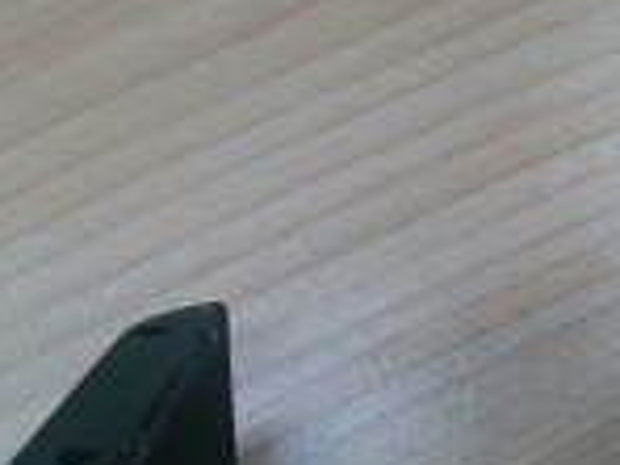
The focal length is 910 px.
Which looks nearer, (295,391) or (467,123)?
(295,391)

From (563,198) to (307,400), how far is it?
47 millimetres

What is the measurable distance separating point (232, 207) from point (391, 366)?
1.34 inches

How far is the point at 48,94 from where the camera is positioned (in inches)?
5.83

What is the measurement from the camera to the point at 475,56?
14.6 cm

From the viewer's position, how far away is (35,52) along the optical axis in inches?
6.04

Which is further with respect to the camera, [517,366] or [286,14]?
[286,14]

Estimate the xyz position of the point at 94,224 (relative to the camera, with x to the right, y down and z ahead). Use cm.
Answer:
(-3.0, -0.1, 13.4)

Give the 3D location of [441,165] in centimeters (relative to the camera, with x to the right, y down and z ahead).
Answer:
(2.0, -1.0, 13.5)

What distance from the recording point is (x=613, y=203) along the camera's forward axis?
0.13 metres

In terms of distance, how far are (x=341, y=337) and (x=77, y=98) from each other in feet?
0.19

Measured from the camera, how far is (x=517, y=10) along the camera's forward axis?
0.15m

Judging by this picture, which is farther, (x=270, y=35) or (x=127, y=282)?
(x=270, y=35)

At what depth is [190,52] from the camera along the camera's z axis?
151 mm

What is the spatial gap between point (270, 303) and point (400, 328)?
0.02 metres

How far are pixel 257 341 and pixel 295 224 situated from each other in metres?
0.02

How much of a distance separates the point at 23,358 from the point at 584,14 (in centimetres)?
10.2

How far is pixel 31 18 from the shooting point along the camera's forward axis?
0.518 feet

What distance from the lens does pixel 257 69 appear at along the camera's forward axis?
0.485 ft

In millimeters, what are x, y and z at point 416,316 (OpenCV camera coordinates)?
(15, 11, 121)

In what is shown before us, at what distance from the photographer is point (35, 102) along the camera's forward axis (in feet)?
0.48
